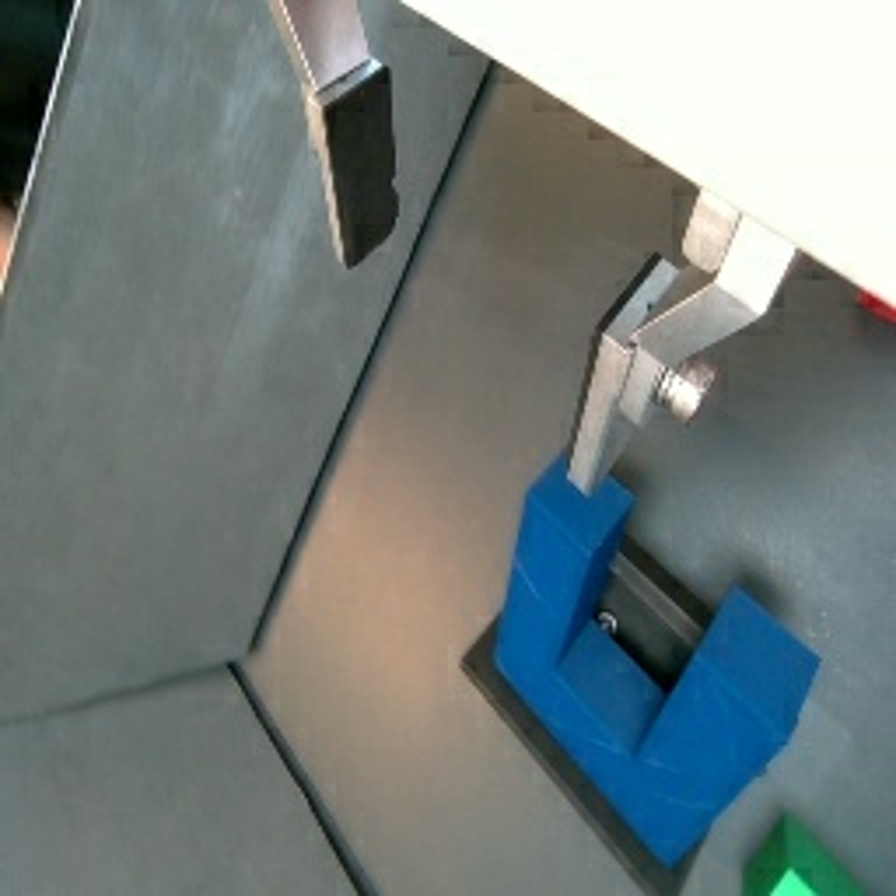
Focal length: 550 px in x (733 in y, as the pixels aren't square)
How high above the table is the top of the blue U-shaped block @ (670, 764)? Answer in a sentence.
Its top is 9.4 cm up.
